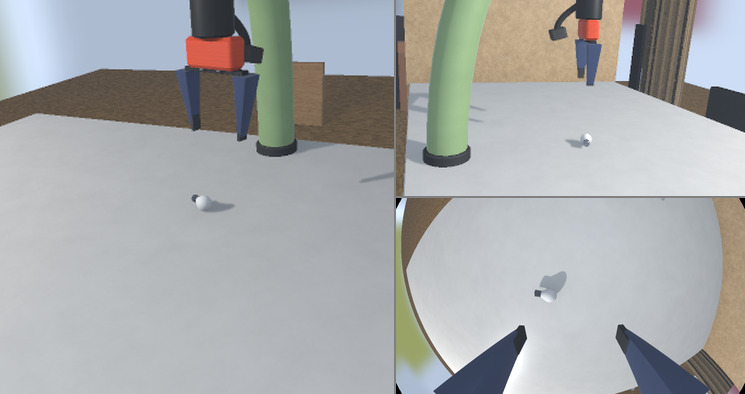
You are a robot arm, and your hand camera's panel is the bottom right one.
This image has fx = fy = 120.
distance camera the bulb at (547, 294)
(Unit: cm) Around 22.4 centimeters.
Would lining up on the bulb at (547, 294) mean heading right? (yes/no) No.
